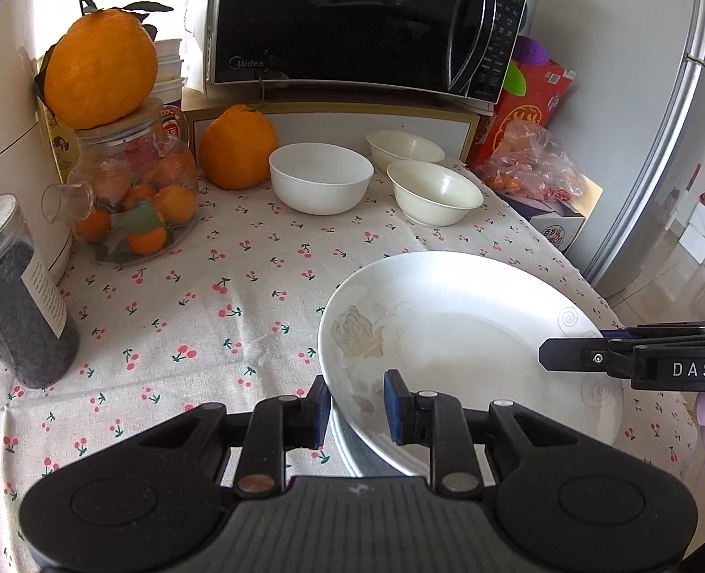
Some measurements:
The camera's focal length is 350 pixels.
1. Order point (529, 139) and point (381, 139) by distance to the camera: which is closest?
point (381, 139)
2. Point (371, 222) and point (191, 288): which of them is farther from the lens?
point (371, 222)
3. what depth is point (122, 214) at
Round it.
roughly 0.24 m
